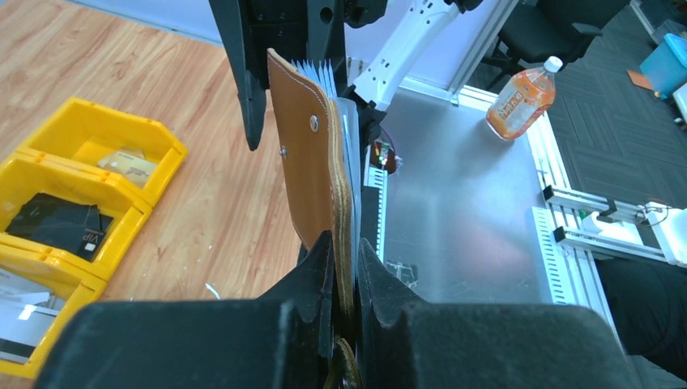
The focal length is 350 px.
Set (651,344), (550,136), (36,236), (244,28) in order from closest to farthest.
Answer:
1. (244,28)
2. (36,236)
3. (651,344)
4. (550,136)

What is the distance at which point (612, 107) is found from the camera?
2903mm

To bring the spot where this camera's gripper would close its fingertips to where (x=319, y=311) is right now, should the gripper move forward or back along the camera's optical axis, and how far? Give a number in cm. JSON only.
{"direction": "back", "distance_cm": 7.1}

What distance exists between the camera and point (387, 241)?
0.630 m

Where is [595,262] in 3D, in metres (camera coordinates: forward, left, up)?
(0.738, -0.524, -0.136)

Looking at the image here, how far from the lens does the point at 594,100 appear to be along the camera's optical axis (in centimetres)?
288.5

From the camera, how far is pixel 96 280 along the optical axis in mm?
445

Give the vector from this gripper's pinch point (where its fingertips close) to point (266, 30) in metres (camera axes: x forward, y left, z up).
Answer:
(0.091, 0.057, 0.134)

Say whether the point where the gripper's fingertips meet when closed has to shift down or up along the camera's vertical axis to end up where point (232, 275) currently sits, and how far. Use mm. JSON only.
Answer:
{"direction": "down", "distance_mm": 100}

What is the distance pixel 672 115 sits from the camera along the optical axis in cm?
308.9

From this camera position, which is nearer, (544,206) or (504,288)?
(504,288)

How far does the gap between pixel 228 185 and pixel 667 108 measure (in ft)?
13.434

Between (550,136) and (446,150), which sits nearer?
(446,150)

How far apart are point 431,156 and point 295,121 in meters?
0.667

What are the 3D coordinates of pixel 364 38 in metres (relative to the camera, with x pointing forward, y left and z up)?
(0.855, -0.035, 0.391)

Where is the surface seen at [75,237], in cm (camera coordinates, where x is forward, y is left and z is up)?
(48.5, 38.5, -5.5)

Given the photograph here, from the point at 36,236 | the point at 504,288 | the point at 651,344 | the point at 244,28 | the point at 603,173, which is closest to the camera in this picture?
the point at 244,28

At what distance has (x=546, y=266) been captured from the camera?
69.0 cm

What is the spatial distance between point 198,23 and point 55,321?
726 millimetres

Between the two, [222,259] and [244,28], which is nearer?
[244,28]

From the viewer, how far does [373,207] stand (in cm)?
66.2

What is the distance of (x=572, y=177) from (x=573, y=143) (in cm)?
36.4

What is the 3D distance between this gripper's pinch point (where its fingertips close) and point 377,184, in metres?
0.550

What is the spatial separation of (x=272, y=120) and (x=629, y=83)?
383.9cm

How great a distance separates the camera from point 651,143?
274.1 cm

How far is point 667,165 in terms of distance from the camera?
2617 mm

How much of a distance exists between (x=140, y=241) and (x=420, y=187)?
50.8 centimetres
